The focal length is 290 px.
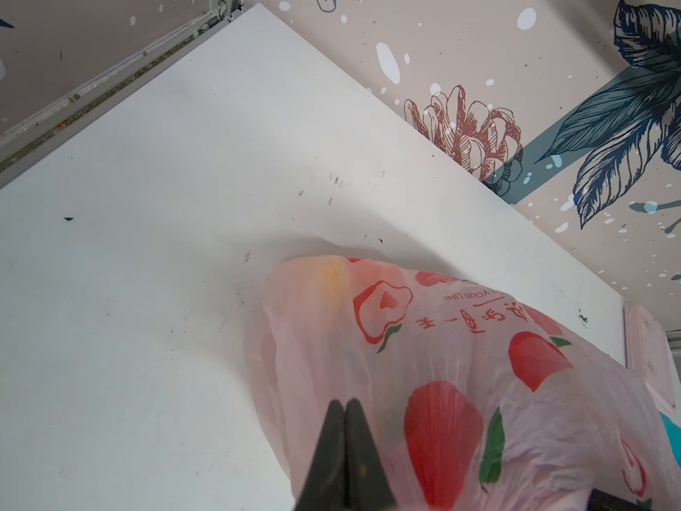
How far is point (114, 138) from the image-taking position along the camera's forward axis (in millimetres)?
283

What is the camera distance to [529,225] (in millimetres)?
590

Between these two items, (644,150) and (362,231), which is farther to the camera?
(644,150)

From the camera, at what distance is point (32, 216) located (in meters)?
0.233

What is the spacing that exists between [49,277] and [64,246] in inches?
0.99

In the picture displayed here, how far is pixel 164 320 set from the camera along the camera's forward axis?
248 millimetres

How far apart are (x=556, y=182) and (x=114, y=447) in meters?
0.712

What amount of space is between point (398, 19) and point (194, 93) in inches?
12.63

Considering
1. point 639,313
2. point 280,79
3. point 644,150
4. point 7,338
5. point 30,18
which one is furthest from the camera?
point 639,313

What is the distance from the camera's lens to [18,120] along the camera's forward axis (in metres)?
0.291

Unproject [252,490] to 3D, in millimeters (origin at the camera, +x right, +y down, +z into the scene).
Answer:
(-71, 175, 234)

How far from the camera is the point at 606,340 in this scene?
22.13 inches

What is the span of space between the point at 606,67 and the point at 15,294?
27.65 inches

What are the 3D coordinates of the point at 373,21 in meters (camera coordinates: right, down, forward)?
(0.052, -0.345, 0.444)

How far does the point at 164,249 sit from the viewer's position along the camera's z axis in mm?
268

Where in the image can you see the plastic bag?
(444,354)

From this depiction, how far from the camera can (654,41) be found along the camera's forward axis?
0.368 metres

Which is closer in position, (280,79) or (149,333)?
(149,333)
